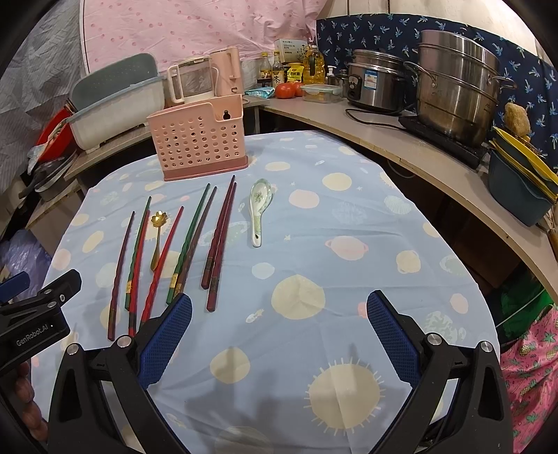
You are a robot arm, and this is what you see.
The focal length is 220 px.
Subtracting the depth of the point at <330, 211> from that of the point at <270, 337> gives -13 centimeters.
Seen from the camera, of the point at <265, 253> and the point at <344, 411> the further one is the point at <265, 253>.
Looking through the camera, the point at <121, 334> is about 17 centimeters away.
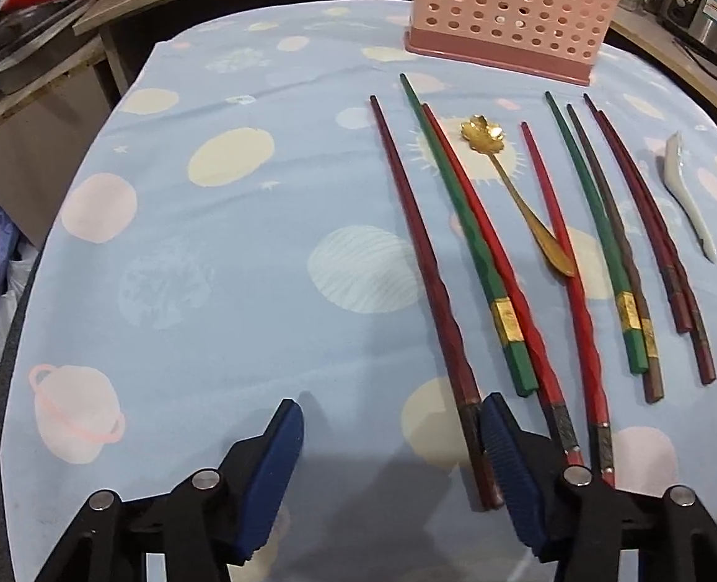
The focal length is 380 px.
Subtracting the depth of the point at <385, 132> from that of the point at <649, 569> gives -17 centimeters.
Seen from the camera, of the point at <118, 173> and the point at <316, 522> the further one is the point at <118, 173>.
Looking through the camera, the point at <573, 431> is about 12 centimeters away.
